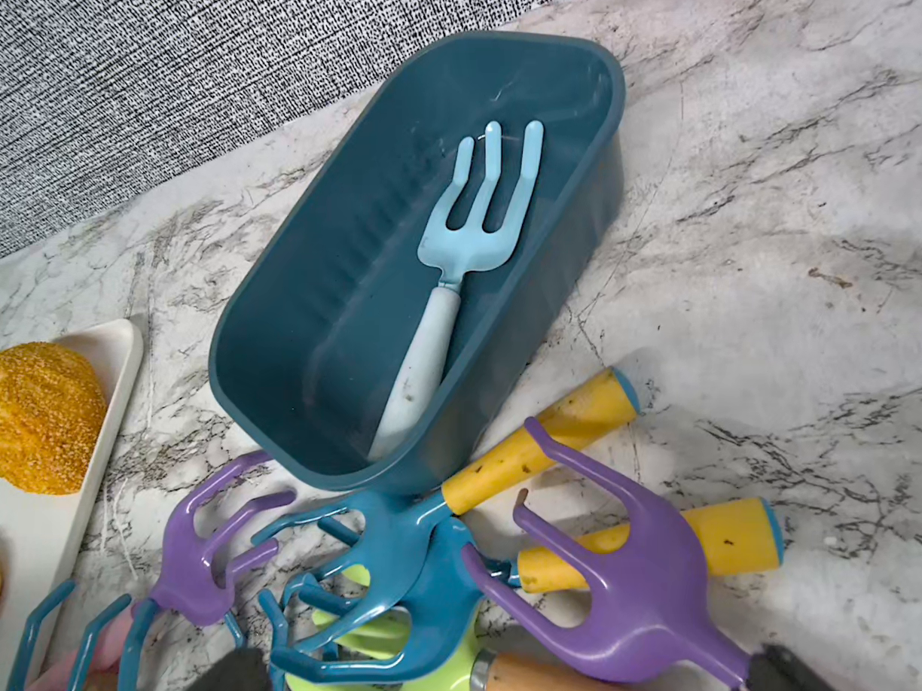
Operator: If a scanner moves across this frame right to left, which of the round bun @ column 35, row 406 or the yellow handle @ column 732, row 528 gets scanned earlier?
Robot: the yellow handle
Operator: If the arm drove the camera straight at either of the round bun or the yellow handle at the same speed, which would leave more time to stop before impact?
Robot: the round bun
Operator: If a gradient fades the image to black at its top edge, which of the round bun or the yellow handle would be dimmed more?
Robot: the round bun
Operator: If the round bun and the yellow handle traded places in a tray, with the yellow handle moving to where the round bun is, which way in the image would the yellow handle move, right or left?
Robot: left
